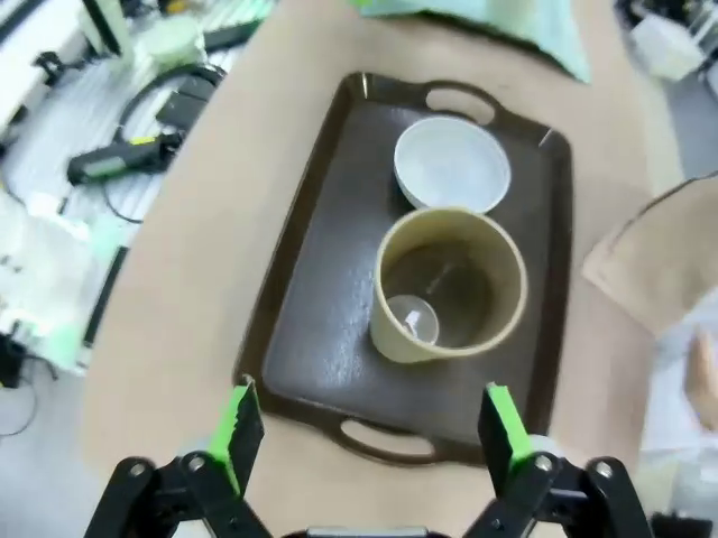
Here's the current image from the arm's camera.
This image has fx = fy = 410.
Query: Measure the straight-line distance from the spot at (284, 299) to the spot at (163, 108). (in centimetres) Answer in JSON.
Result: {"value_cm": 47.3}
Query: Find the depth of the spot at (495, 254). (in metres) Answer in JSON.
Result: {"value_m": 0.244}
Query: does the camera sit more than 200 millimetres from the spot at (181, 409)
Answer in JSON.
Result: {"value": true}
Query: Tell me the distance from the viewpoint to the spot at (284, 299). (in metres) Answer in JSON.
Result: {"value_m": 0.373}
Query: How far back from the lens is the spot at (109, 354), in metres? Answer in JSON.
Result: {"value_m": 0.348}
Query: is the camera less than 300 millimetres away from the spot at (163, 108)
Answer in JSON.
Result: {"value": false}
